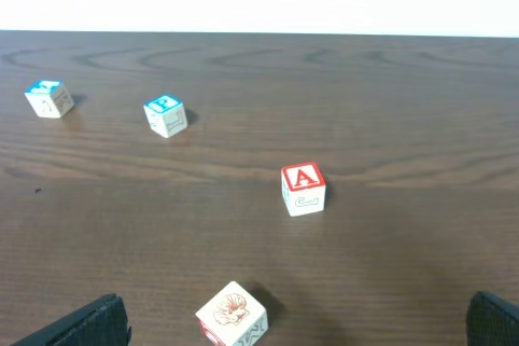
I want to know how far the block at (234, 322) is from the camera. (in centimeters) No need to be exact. 20 centimeters
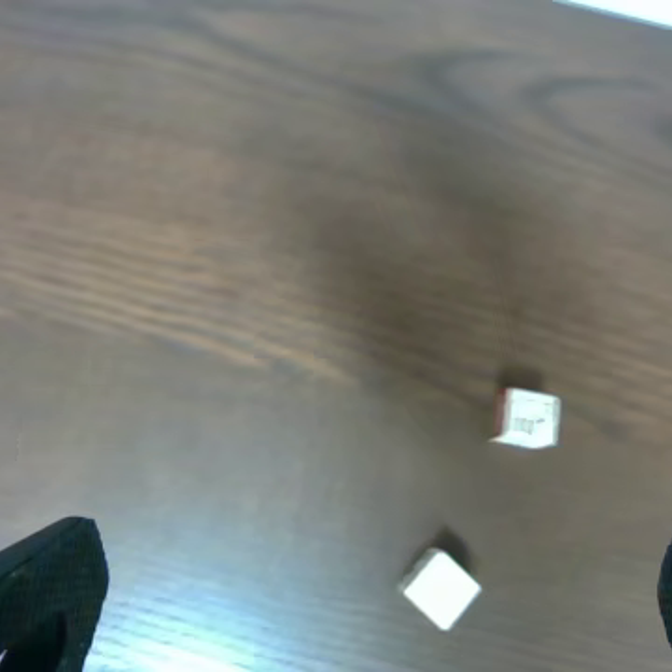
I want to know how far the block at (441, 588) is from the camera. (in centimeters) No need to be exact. 33 centimeters
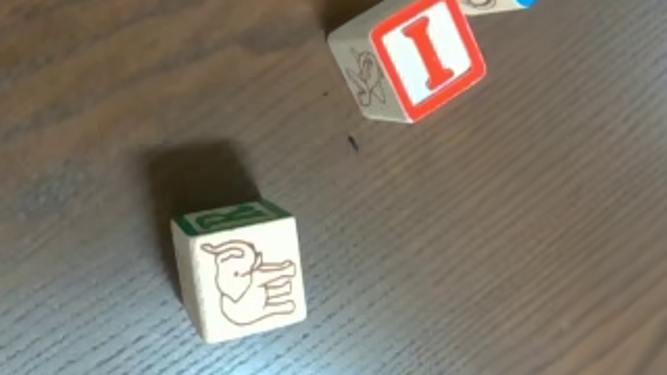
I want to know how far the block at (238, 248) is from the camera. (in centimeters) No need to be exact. 18 centimeters
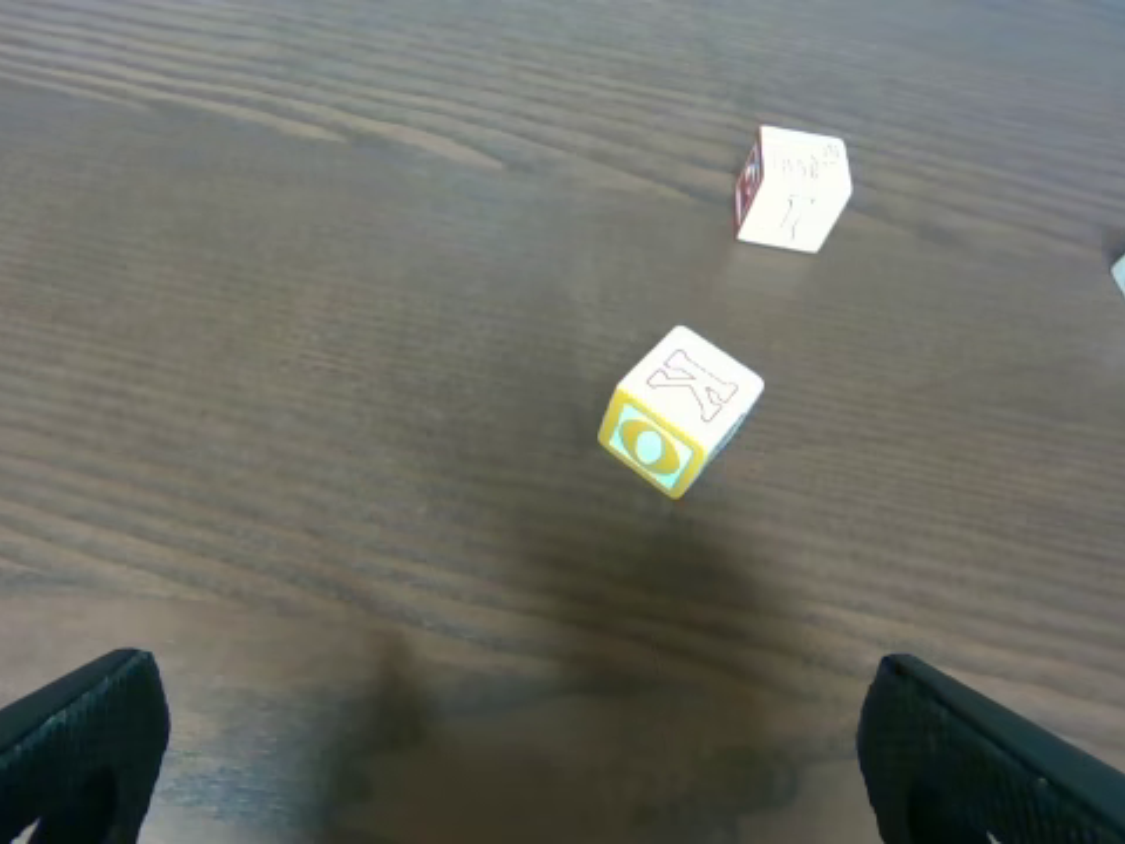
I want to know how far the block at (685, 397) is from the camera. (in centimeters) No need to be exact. 20 centimeters
